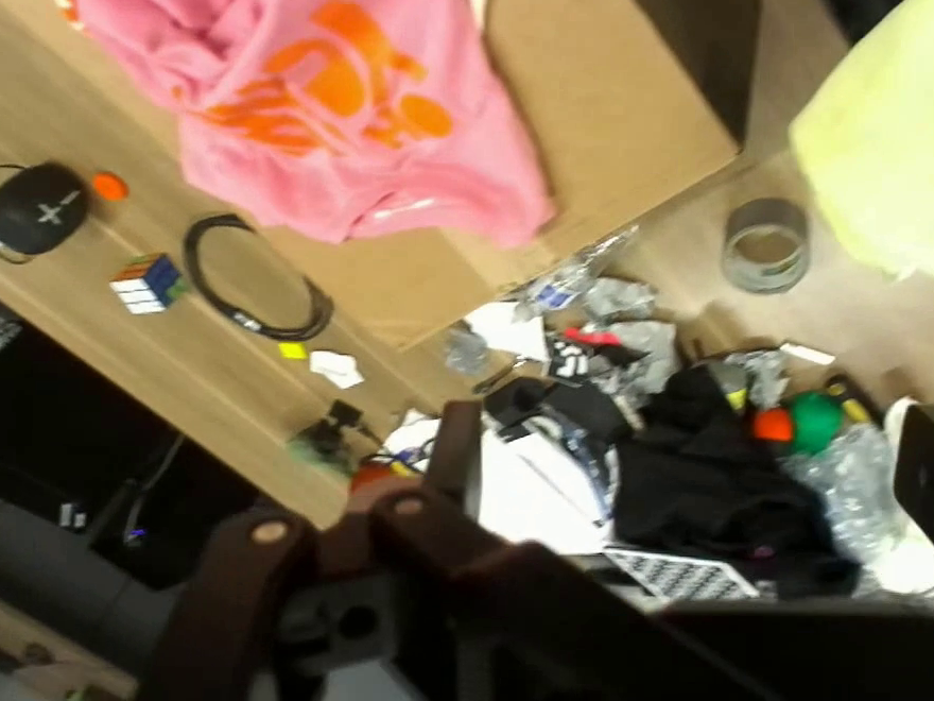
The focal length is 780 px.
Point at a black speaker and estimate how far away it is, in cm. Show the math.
Position in the image: (39, 207)
Edge pixels: (0, 240), (75, 175)
Size in pixels = sqrt((75 - 0)**2 + (240 - 175)**2) = 99 px
Actual size ~ 12.0 cm
Distance = focal length * actual size / size in pixels = 780 * 12.0 / 99 = 94.5 cm
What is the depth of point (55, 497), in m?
2.25
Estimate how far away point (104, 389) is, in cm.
248.8
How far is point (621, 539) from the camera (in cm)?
105.8
